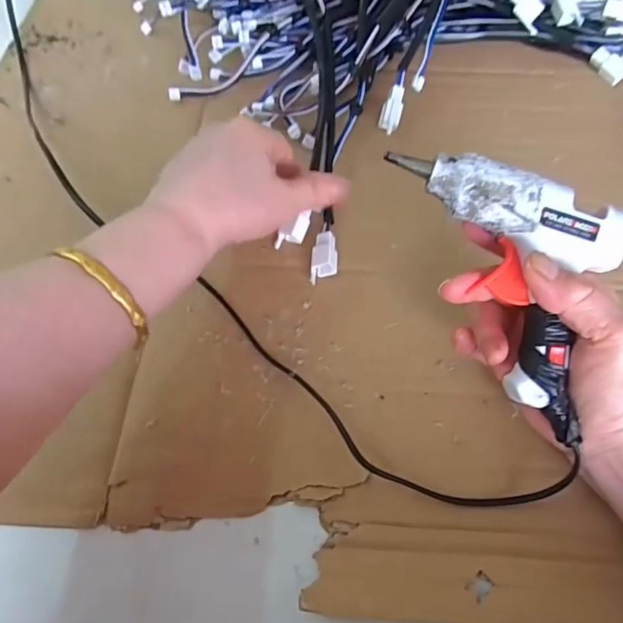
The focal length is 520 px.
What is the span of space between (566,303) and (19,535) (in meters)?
0.29

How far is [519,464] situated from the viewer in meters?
0.28

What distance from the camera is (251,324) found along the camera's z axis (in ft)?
1.16

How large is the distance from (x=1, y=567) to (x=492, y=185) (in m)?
0.30

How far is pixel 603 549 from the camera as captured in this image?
0.26 meters

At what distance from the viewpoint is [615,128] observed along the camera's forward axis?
42.5cm

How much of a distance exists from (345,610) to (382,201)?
0.947 ft

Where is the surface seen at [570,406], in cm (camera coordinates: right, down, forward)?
(13.0, 4.8, 24.4)

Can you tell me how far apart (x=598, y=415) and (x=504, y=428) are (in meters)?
0.07

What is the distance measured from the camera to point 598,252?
0.25m

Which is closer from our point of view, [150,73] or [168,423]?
[168,423]

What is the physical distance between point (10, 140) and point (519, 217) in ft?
1.37

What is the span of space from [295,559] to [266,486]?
4.4 cm

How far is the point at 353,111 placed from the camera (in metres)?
0.43

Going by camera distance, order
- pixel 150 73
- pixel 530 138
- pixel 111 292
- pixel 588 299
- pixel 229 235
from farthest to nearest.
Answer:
pixel 150 73, pixel 530 138, pixel 229 235, pixel 111 292, pixel 588 299

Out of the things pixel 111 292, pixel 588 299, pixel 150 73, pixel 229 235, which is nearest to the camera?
pixel 588 299

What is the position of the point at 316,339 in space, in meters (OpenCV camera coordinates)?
(0.005, 0.020, 0.342)

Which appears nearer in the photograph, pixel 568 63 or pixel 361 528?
pixel 361 528

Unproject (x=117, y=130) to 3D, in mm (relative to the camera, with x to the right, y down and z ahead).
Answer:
(-157, -146, 467)

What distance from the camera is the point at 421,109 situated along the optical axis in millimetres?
448

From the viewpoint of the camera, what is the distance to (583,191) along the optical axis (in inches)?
15.86

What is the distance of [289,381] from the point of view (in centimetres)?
32.6

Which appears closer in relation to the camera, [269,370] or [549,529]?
[549,529]
